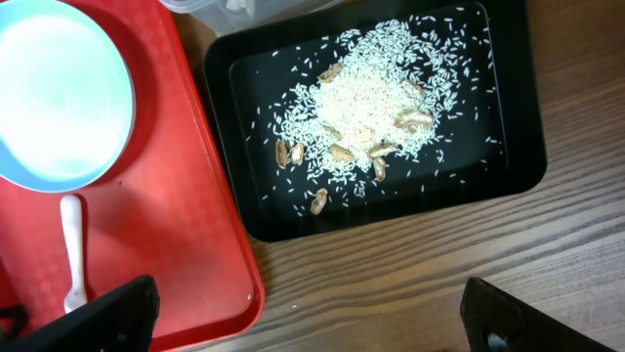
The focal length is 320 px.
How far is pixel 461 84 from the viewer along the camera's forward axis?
0.970 ft

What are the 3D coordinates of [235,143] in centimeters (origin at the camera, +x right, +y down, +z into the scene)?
(-7.1, -3.1, 30.5)

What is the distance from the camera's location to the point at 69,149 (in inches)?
12.91

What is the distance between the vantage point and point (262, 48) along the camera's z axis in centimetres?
29.8

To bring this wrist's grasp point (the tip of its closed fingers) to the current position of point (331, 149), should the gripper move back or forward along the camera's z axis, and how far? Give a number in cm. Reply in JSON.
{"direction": "forward", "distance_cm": 21.4}

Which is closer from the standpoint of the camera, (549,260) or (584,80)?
(584,80)

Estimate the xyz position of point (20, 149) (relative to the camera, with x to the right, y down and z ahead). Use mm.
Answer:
(-306, -28, 333)

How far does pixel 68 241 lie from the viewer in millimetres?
339

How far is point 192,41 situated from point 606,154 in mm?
411

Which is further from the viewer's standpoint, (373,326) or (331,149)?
(373,326)

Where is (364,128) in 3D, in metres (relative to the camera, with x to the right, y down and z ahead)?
(0.053, -0.045, 0.305)

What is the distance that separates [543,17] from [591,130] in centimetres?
11.5

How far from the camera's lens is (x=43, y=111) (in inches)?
12.79

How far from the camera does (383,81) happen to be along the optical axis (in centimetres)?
29.9

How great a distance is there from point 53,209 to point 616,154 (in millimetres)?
573

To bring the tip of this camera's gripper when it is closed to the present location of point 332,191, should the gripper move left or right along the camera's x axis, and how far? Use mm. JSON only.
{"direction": "right", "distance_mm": 23}

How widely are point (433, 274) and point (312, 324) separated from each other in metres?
0.137

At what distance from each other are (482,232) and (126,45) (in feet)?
1.317

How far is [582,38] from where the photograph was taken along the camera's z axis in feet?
0.935

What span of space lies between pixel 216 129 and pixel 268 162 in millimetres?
61

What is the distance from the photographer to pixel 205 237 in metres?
0.333

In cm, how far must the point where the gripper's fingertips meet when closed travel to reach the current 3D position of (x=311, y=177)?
22.4

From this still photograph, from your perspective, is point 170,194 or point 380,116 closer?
point 380,116

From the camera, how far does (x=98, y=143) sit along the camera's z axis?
32.5cm

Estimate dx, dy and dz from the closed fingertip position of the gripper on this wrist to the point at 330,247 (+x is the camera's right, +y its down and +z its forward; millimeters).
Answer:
(22, 40, 232)
